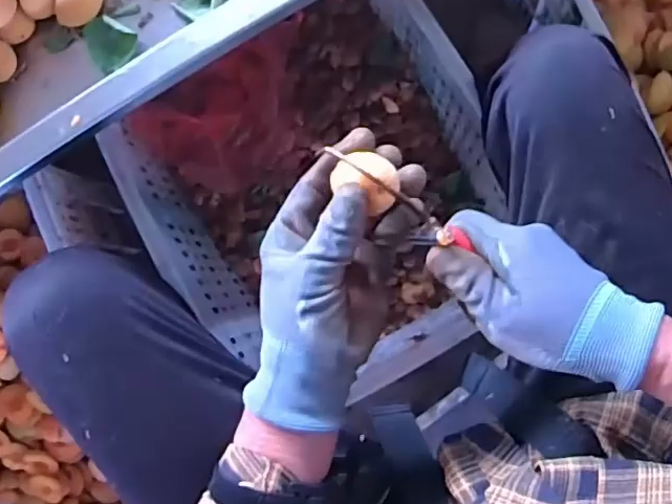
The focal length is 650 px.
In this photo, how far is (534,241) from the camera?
339mm

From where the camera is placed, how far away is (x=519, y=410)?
0.436 m

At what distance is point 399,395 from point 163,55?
0.610m

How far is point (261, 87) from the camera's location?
0.746 metres

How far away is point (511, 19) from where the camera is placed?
842mm

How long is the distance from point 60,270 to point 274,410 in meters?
0.180

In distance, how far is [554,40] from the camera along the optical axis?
0.401 m

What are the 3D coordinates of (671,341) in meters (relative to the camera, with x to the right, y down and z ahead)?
(0.182, 0.058, 0.322)

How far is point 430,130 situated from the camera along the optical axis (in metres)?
0.806

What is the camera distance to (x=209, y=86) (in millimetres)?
773

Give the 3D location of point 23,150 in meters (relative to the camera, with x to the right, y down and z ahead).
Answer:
(-0.237, -0.066, 0.445)

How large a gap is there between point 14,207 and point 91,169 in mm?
149

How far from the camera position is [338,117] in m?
0.765

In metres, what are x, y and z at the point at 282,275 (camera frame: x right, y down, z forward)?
(-0.030, 0.014, 0.367)

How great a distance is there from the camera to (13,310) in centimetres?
41.5

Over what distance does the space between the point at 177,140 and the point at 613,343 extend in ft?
1.826
